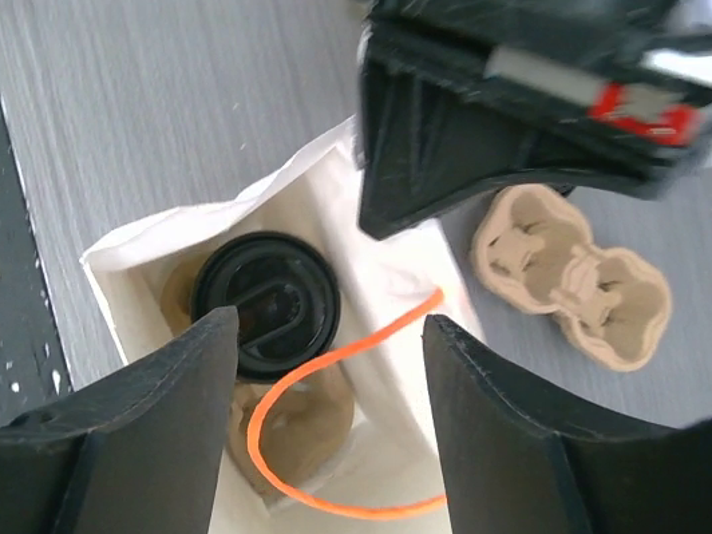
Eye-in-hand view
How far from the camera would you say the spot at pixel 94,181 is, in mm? Around 405 millimeters.
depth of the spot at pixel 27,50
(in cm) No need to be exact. Around 39 centimeters.
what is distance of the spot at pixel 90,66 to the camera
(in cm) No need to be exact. Around 41 centimeters.
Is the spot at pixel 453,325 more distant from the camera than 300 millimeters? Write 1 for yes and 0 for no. 0
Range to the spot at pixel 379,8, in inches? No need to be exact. Around 6 inches.
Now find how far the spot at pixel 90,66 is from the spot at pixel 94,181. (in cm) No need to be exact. Around 9 centimeters.
